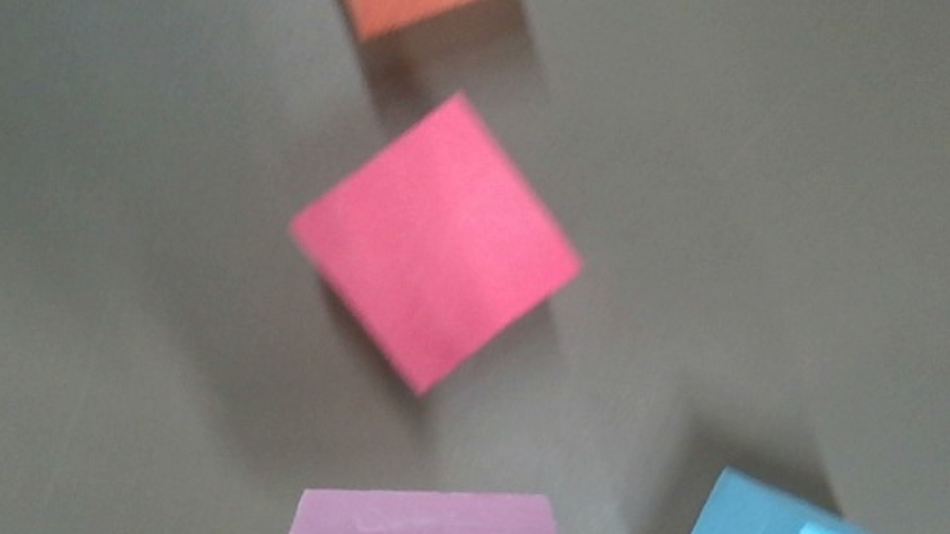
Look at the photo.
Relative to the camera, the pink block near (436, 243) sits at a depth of 207 millimetres.
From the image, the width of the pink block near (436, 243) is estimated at 60 millimetres.
